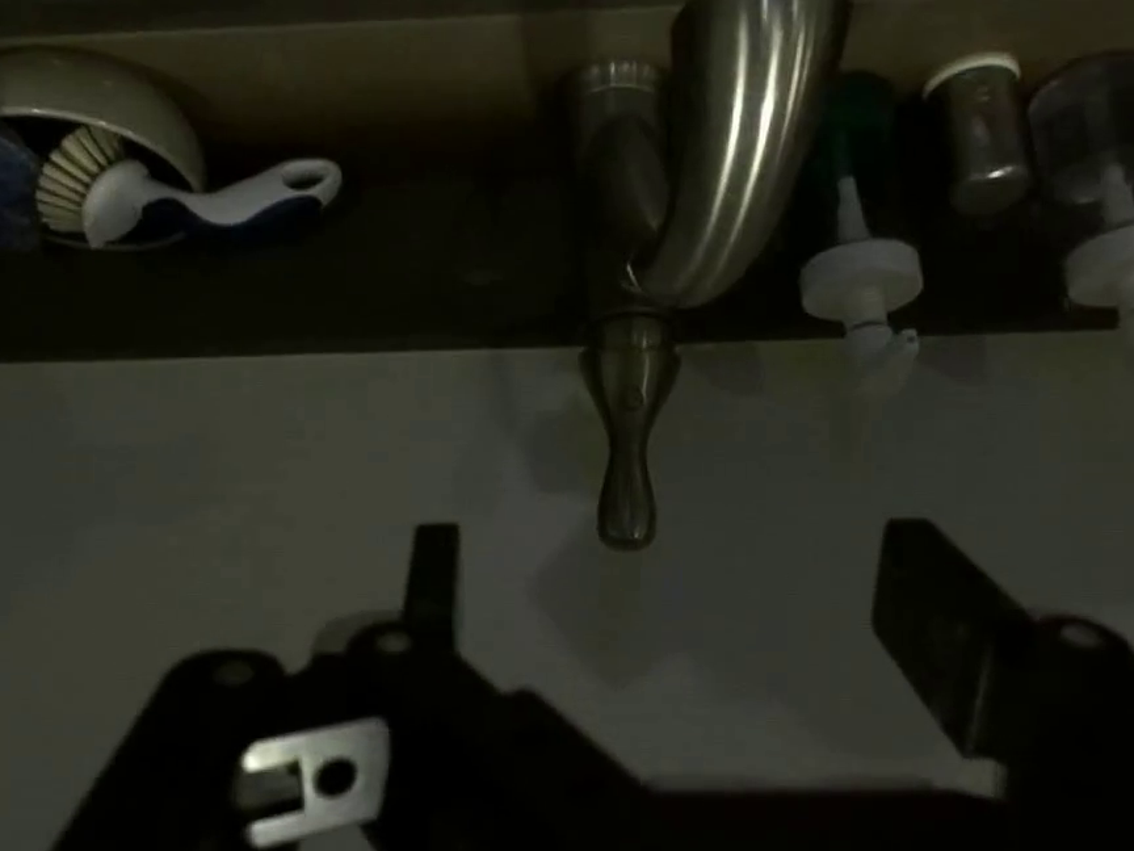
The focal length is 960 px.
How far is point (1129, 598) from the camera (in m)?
0.525
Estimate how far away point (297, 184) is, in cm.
56.6
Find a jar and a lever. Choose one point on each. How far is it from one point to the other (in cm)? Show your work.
Jar: pixel (983, 137), depth ≈ 50.8 cm
Lever: pixel (629, 452), depth ≈ 44.8 cm
Difference across the image ≈ 25.7 cm
Depth difference = 50.8 − 44.8 = 6.0 cm
Straight-line distance = √(difference across the image² + depth difference²) = √(25.7² + 6.0²) = 26.4 cm
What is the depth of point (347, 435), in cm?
58.1
